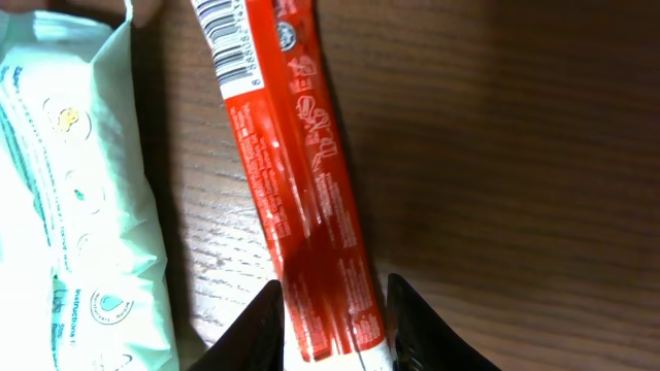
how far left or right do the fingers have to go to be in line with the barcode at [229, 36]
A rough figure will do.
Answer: 27 millimetres left or so.
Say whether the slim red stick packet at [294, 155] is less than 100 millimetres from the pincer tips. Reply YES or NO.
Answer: YES.
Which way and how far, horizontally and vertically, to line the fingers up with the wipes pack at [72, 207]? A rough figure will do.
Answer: 70 millimetres left and 27 millimetres up in the gripper frame.
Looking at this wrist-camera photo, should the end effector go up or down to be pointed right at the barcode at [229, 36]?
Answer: Up from the camera's view.
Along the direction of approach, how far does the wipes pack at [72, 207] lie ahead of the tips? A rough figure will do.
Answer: Approx. 9 millimetres.
